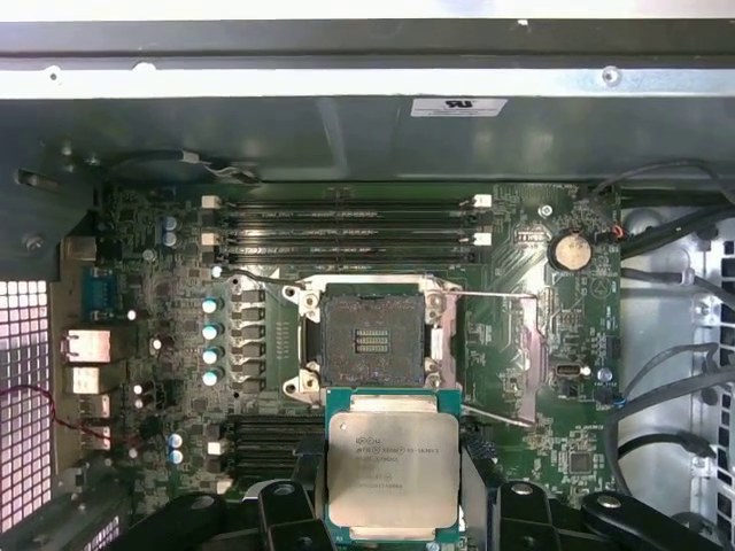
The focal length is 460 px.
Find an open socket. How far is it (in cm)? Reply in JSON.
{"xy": [365, 340], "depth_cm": 26.1}
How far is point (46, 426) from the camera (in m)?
0.227
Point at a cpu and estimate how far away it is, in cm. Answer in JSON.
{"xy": [393, 471], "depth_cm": 14.7}
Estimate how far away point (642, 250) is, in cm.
27.0
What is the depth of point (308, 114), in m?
0.157
